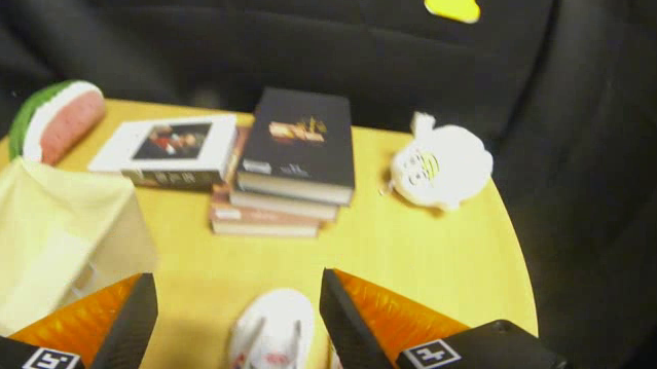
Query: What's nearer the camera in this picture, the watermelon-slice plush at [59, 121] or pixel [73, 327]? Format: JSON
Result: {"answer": "pixel [73, 327]"}
